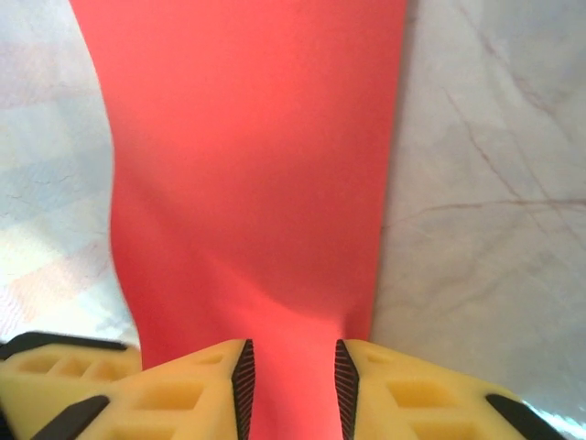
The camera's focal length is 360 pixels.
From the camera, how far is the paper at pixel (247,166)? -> Approximately 91mm.
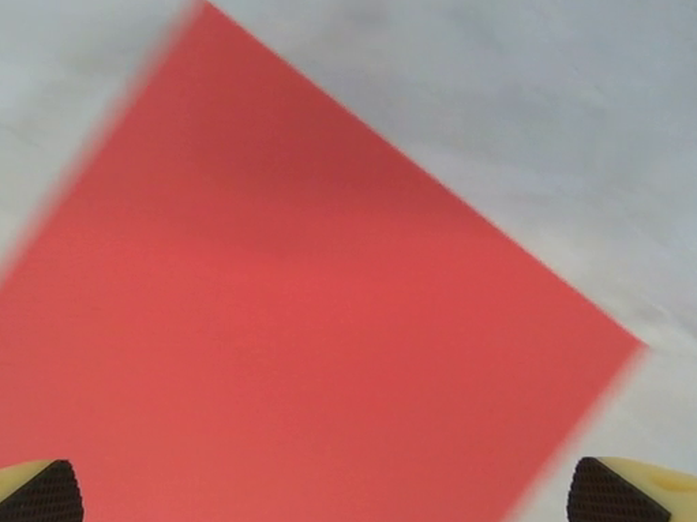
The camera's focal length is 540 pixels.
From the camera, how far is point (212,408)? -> Approximately 174mm.
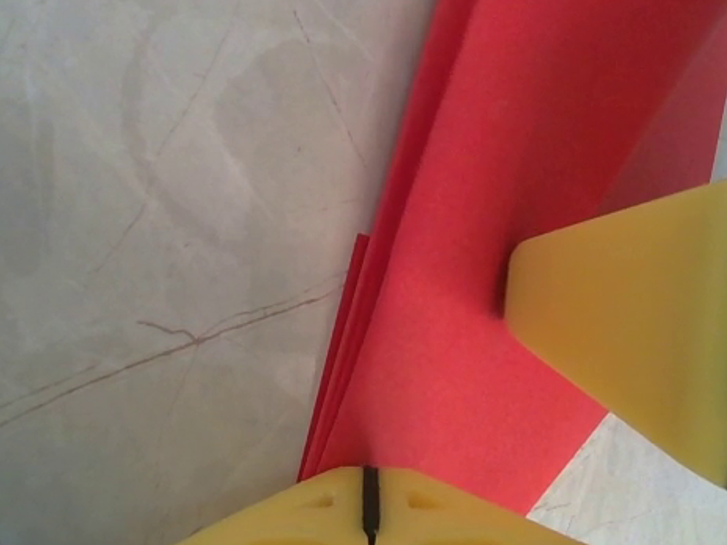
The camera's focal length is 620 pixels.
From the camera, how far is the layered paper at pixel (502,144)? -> Approximately 100mm.
